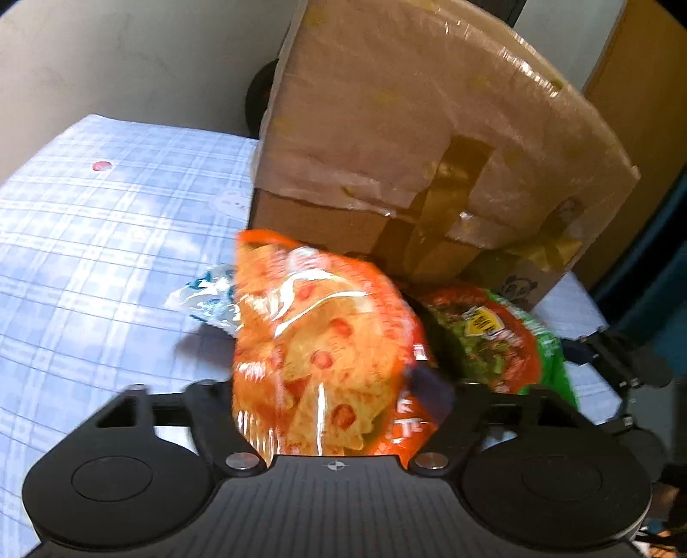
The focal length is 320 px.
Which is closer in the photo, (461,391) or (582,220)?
(461,391)

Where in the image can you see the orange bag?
(318, 344)

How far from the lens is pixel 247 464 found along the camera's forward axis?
0.186ft

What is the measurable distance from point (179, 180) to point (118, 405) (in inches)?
11.78

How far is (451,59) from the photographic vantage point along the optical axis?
11.8 centimetres

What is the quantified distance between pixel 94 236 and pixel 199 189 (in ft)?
0.414

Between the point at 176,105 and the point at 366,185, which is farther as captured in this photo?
the point at 176,105

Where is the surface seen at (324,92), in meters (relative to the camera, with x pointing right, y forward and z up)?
(-0.006, 0.129, 0.090)

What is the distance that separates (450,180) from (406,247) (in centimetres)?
5.7

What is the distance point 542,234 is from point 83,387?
0.332m

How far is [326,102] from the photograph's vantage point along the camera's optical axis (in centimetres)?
13.3

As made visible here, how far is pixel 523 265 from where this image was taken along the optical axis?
0.760 ft

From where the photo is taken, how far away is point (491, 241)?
0.685 ft

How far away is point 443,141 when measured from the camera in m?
0.152

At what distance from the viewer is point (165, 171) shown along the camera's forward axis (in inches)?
12.25

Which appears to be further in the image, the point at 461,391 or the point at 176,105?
the point at 176,105

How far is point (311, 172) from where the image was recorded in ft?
0.531

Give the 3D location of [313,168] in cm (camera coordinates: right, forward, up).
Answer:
(-1.2, 16.0, 6.1)
